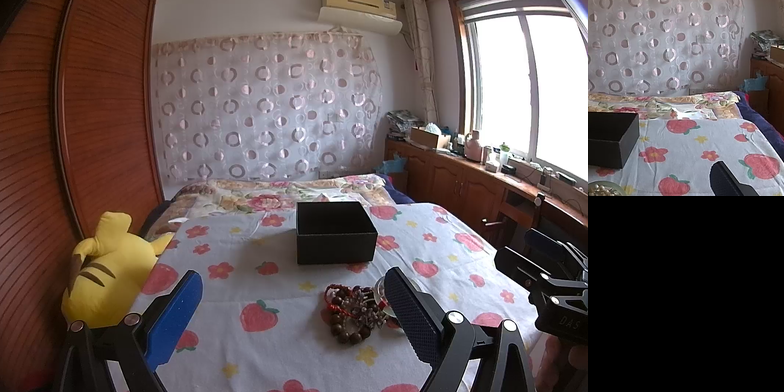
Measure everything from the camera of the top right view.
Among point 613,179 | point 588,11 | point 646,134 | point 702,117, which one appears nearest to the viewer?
point 613,179

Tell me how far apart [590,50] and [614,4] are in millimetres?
590

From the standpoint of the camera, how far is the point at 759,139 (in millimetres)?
439

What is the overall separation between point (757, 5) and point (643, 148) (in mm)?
2347

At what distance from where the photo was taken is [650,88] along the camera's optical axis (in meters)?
2.275

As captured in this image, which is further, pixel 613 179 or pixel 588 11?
pixel 588 11

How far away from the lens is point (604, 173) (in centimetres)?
31.0

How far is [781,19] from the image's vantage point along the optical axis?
6.615ft

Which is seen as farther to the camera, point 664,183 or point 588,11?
point 588,11

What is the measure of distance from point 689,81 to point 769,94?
91.4 centimetres

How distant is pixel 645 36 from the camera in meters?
2.101

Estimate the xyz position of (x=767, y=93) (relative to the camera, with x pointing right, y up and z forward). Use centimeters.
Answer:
(82.9, 4.9, 192.9)

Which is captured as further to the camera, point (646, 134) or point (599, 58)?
point (599, 58)

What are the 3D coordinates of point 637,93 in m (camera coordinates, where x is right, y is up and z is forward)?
(-0.555, 0.046, 2.274)

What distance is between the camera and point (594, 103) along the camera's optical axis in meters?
1.342

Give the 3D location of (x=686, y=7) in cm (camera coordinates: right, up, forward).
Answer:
(5.2, 98.1, 206.0)

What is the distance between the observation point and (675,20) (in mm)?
2089

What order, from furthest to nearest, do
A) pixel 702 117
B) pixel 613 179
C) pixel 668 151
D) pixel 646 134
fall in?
1. pixel 702 117
2. pixel 646 134
3. pixel 668 151
4. pixel 613 179

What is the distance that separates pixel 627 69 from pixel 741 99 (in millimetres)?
1304

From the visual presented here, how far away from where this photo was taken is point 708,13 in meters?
2.104

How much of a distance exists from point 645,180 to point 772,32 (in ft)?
7.961

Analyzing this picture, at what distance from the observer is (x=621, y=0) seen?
6.367 feet

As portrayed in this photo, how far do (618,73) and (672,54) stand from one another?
0.636m
